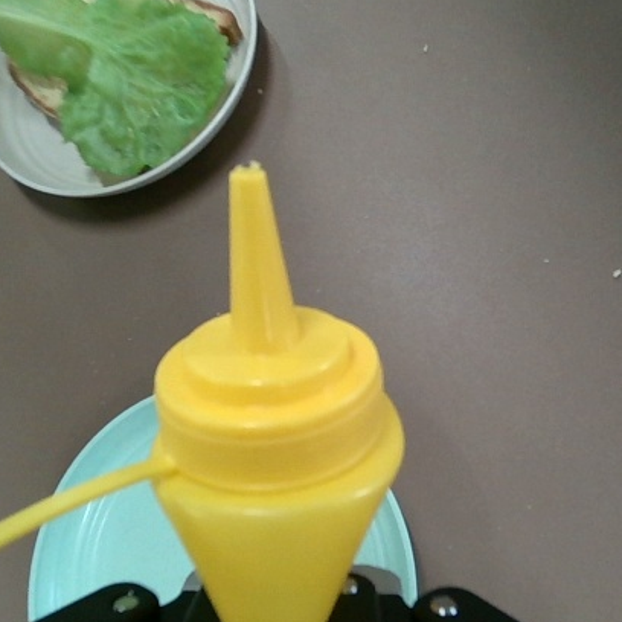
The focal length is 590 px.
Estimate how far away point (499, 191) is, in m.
0.327
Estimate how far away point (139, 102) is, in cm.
34.8
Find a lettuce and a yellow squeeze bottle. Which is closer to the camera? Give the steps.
Lettuce: at (139, 60), depth ≈ 34.7 cm
Yellow squeeze bottle: at (282, 432), depth ≈ 8.7 cm
Comparison: 8.7 < 34.7
Closer: yellow squeeze bottle
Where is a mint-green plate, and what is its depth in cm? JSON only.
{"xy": [119, 538], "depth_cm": 31.3}
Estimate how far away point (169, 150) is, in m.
0.348
